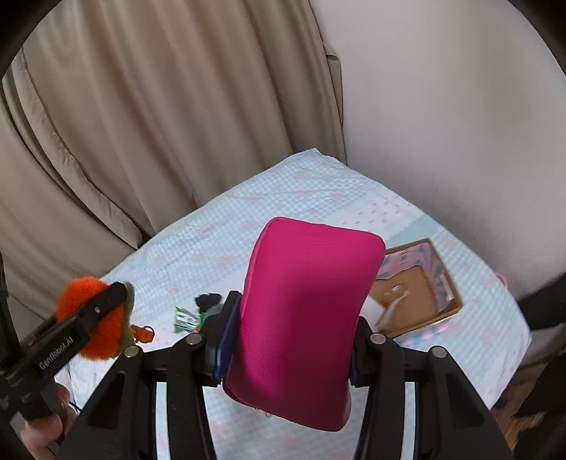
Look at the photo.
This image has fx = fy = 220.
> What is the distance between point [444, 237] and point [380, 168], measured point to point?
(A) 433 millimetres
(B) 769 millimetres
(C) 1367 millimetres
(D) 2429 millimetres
(A)
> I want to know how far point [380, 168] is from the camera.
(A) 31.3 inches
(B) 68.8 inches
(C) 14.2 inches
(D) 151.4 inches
(A)
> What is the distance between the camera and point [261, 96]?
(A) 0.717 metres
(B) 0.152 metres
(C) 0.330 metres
(A)
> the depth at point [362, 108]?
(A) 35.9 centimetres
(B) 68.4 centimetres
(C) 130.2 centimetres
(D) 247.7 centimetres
(B)
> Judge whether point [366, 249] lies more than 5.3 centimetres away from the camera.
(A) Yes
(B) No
(A)
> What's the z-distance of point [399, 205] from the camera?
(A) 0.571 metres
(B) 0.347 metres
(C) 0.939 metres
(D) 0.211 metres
(A)
